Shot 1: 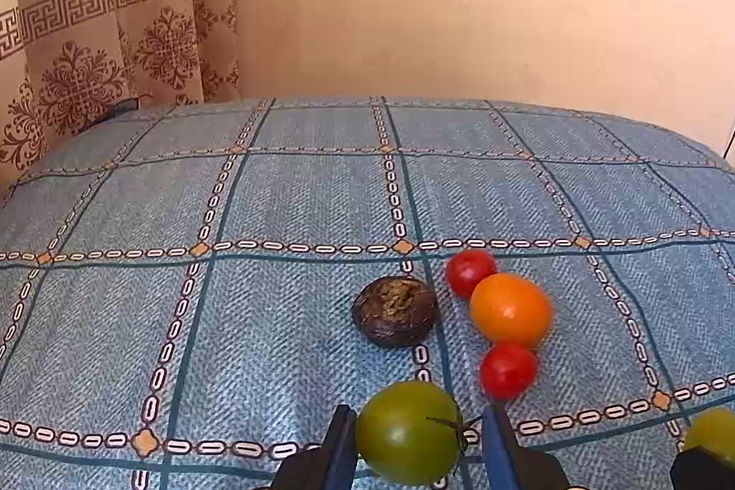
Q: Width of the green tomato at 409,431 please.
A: 28 millimetres
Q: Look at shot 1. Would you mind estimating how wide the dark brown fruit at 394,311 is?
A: 42 millimetres
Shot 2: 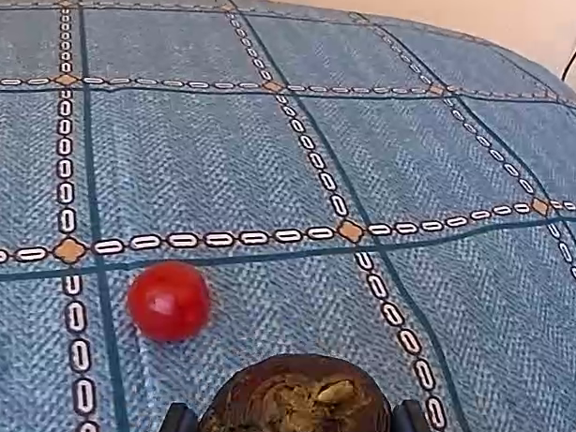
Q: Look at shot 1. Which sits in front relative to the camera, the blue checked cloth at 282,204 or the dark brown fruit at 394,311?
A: the dark brown fruit
